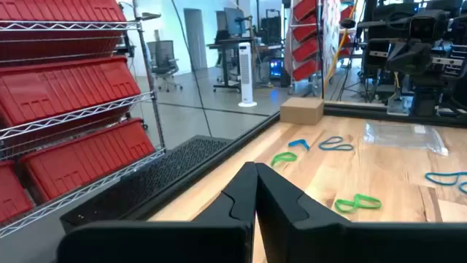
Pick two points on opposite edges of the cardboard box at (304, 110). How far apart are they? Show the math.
Physical size ≈ 12.2 cm
Edges: (280, 110), (322, 111)
Apparent size = √((322 - 280)² + (111 - 110)²) = 42 px
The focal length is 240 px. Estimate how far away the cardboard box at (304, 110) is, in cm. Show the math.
Depth = focal length · physical size / apparent size = 240 · 12.2 / 42 = 69.7 cm
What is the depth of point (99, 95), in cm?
106.2
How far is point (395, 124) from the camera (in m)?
0.620
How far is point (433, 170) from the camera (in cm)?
41.6
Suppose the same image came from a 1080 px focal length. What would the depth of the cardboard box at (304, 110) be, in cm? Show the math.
Depth = focal length · physical size / apparent size = 1080 · 12.2 / 42 = 313.7 cm
